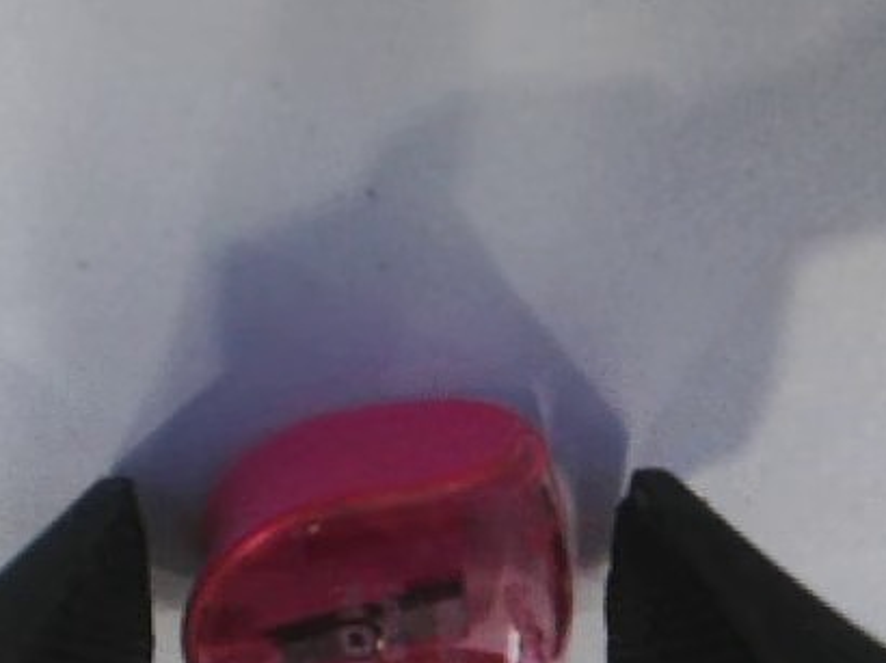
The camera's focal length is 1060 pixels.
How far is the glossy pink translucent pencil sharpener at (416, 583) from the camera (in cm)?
11.2
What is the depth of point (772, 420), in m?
0.120
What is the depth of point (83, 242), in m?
0.108
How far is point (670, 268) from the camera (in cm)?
11.2
